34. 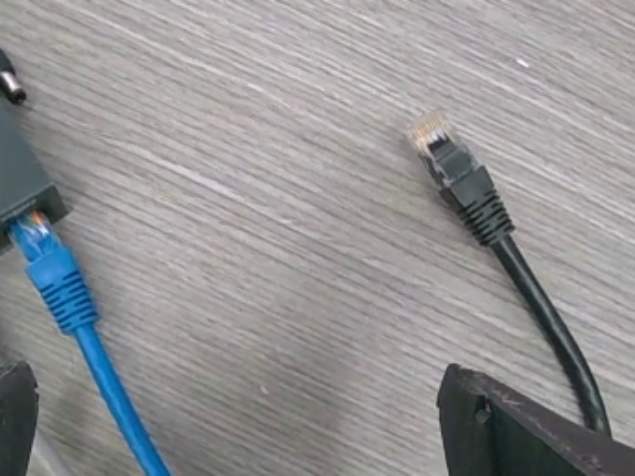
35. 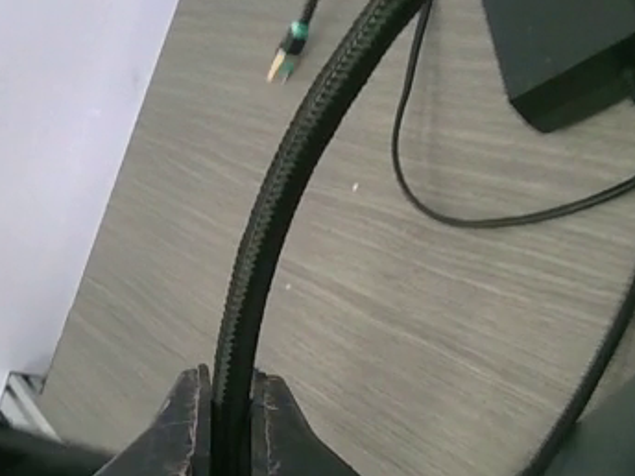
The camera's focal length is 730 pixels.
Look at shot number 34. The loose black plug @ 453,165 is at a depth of 22.0 centimeters.
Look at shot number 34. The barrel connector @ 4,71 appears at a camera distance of 21.7 centimeters.
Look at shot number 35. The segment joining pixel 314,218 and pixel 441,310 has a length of 11.3 centimeters.
